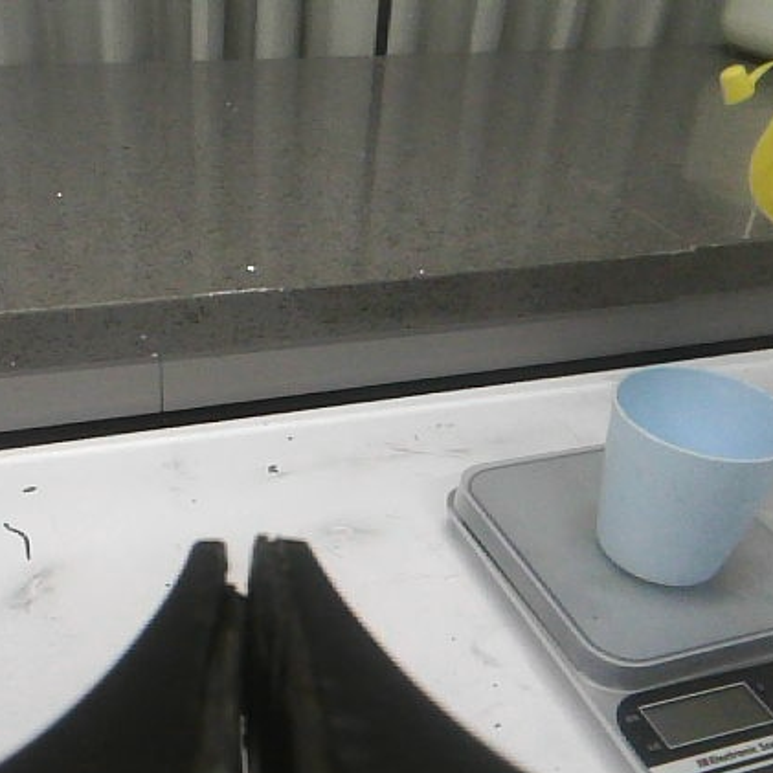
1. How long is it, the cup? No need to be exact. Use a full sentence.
Taking its longest dimension, the cup measures about 101 millimeters.
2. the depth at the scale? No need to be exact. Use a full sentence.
From the look of it, the scale is 417 millimeters from the camera.
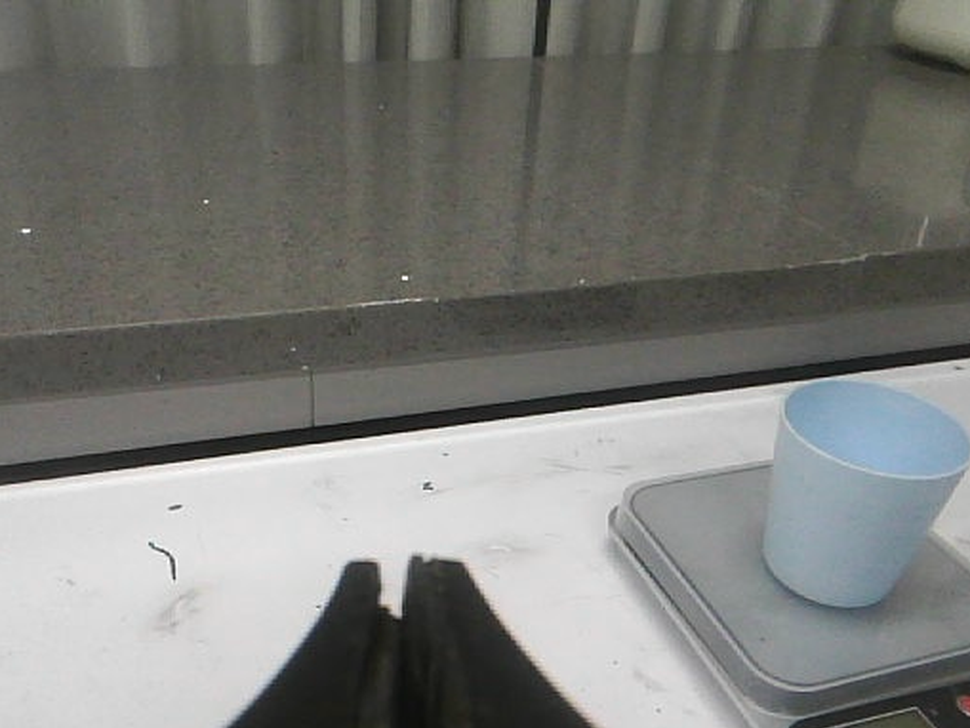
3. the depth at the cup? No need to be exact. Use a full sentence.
From the look of it, the cup is 372 millimeters from the camera.
